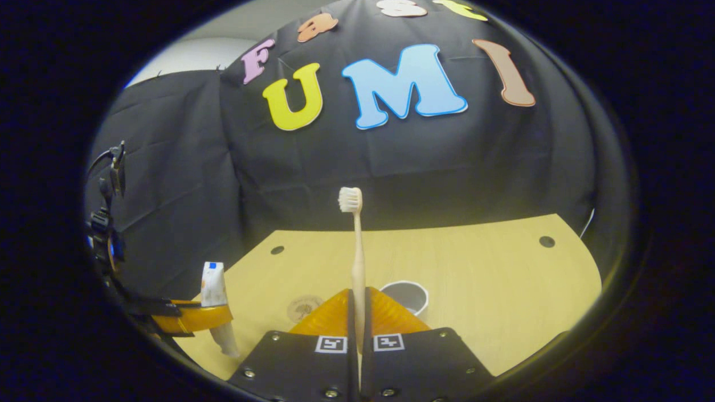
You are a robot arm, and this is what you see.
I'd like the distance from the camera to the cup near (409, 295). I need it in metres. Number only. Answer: 0.246
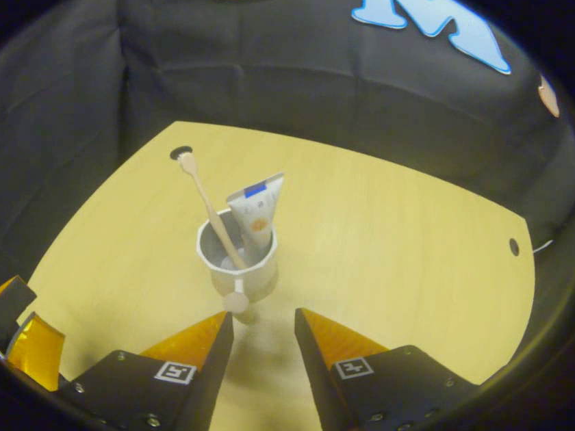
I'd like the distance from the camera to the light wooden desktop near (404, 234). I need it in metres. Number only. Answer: 0.343
